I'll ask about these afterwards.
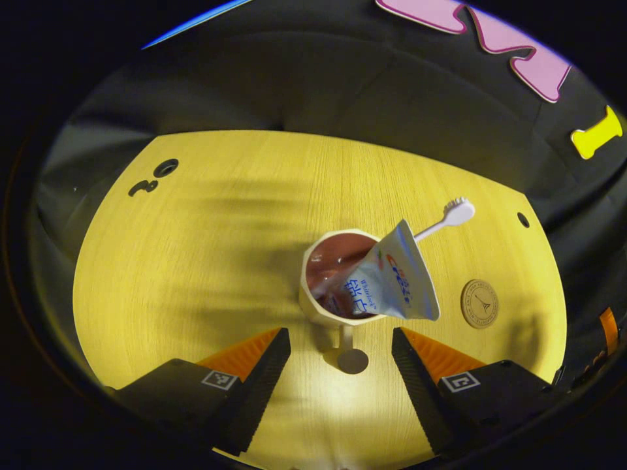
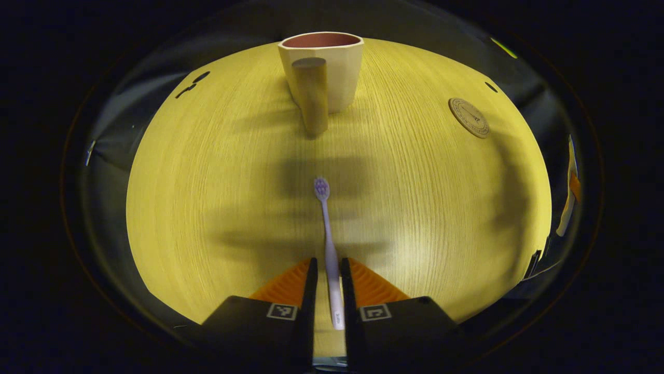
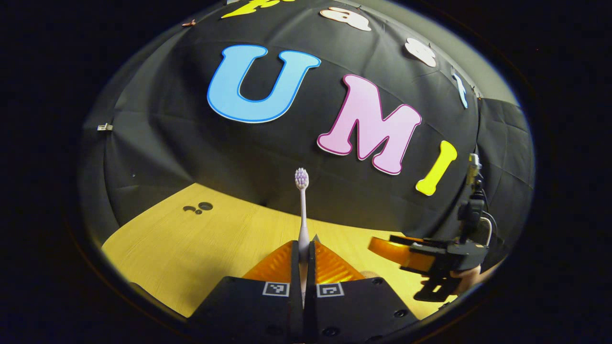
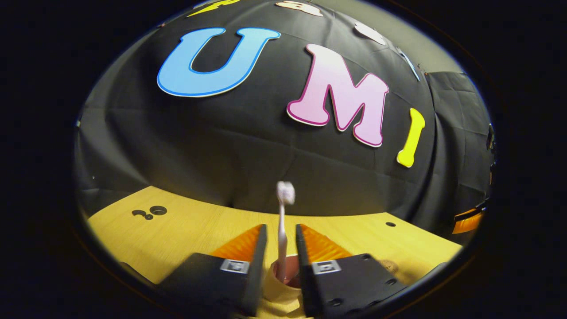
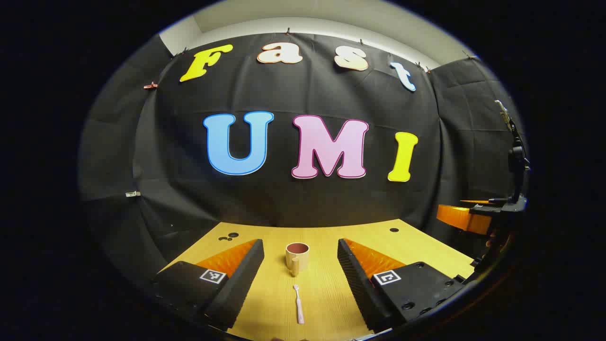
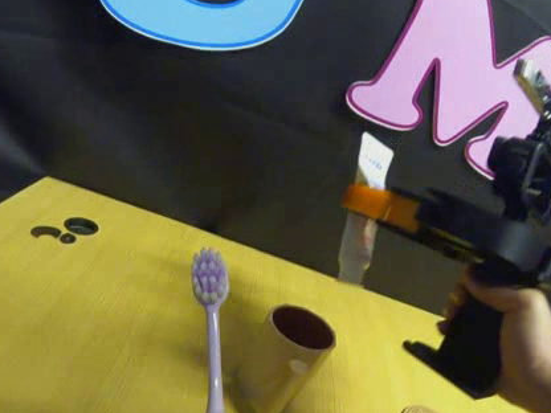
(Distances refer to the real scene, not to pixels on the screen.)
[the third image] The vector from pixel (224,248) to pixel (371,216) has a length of 57.1 centimetres.
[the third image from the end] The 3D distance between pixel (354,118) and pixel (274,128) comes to 23.4 centimetres.
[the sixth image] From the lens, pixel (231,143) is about 62.1 centimetres away.
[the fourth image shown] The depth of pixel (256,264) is 6.2 centimetres.
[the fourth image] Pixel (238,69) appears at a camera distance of 26.0 centimetres.
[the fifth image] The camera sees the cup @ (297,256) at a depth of 39.2 centimetres.
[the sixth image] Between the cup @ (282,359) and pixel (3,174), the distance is 56.5 centimetres.
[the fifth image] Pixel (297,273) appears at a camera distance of 35.3 centimetres.
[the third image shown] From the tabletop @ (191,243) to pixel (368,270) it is 50.9 centimetres.
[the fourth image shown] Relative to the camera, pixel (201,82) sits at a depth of 24.7 centimetres.
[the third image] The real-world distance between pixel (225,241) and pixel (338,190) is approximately 40.8 centimetres.
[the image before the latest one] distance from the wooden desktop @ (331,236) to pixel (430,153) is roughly 83.0 centimetres
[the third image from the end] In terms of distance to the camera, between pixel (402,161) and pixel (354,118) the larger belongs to pixel (402,161).
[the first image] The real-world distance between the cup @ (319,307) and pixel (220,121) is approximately 38.9 centimetres.
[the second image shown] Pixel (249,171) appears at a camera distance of 15.5 centimetres.
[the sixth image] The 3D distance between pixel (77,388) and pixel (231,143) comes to 43.5 centimetres.
